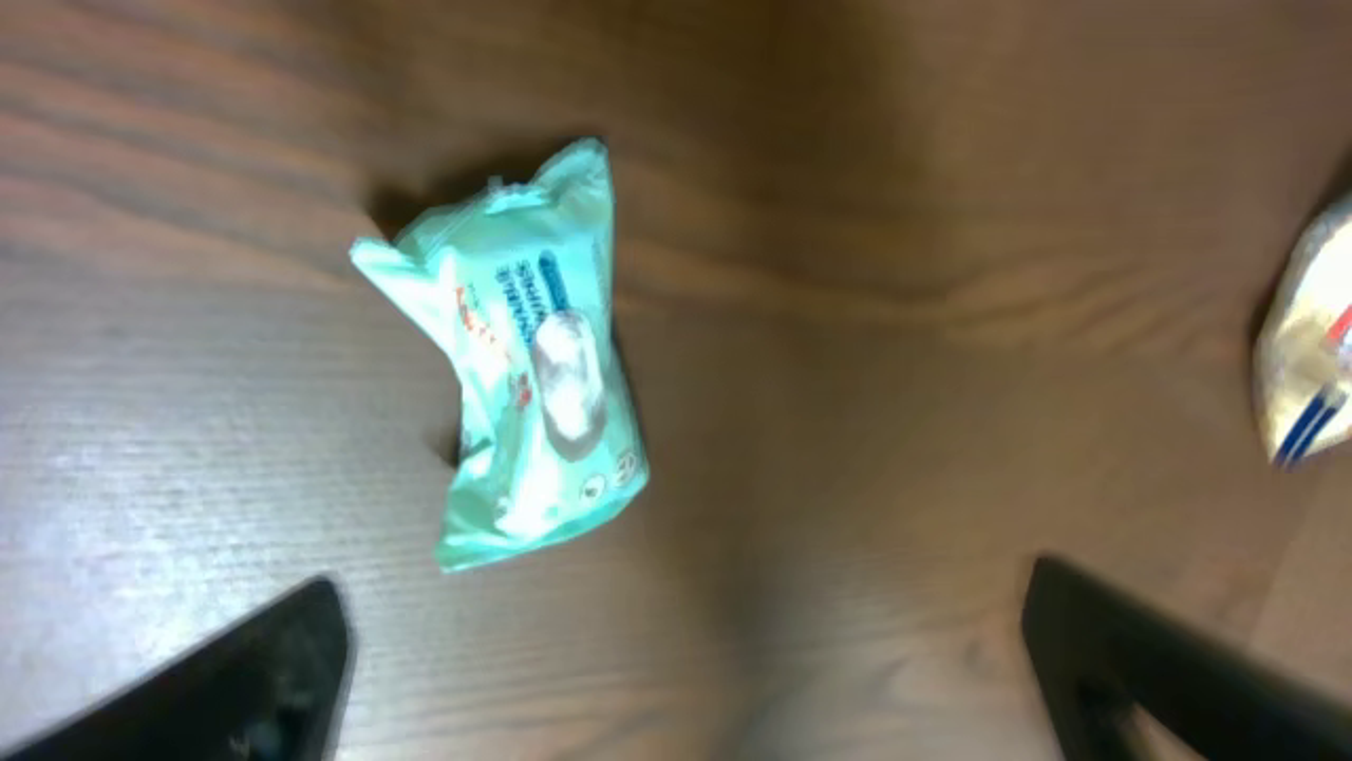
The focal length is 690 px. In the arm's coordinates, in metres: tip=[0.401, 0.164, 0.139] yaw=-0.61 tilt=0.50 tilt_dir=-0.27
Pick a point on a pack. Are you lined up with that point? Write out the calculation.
Pack: pixel (531, 360)
Going straight down, the gripper lands at: (483, 400)
Gap right in the picture ~ 0.012 m
Gap up in the picture ~ 0.012 m
Picture right, in the arm's axes = (cos(yaw), sin(yaw)) = (cos(-0.61), sin(-0.61)) = (0.820, -0.573)
Picture up, in the arm's axes = (-sin(yaw), cos(yaw)) = (0.573, 0.820)
Move = gap right * picture right + gap up * picture up = 0.012 * (0.820, -0.573) + 0.012 * (0.573, 0.820) = (0.017, 0.003) m
New position = tip + move = (0.401, 0.164) + (0.017, 0.003) = (0.418, 0.167) m
Length of the move = sqrt(0.017**2 + 0.003**2) = 0.017 m
Lined up (within 0.02 m)? 0.017 < 0.02, so yes
